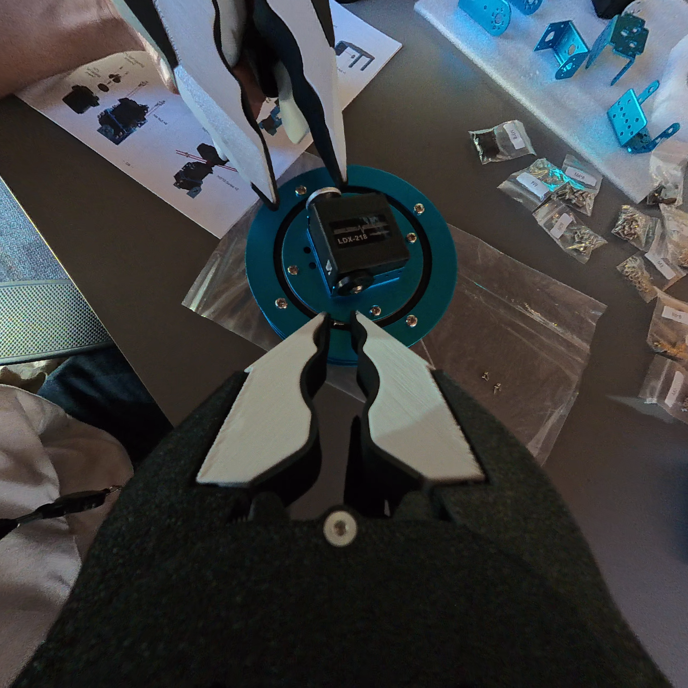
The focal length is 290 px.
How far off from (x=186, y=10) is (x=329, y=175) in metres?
0.09

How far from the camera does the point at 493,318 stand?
24.3 cm

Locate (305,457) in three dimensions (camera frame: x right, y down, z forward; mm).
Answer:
(-9, 27, 69)

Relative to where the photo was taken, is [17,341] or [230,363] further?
[17,341]

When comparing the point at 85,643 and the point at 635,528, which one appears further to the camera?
the point at 635,528

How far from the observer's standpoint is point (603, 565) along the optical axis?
0.21 m

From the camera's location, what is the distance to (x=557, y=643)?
0.04 metres

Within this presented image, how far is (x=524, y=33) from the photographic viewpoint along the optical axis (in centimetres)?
31.3

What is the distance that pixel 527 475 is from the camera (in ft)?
0.21

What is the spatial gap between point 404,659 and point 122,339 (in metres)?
0.26

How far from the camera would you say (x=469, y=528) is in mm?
55

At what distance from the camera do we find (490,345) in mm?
237

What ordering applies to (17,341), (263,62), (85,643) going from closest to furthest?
(85,643) → (263,62) → (17,341)

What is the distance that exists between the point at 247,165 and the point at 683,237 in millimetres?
390

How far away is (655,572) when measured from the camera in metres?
0.21

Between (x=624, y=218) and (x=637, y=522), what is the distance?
0.859ft

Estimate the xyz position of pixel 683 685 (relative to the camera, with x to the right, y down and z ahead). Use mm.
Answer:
(228, 229, 194)

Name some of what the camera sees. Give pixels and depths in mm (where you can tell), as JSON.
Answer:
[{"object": "black box-shaped servo motor", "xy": [359, 240], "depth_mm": 140}, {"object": "clear plastic bag", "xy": [514, 316]}]
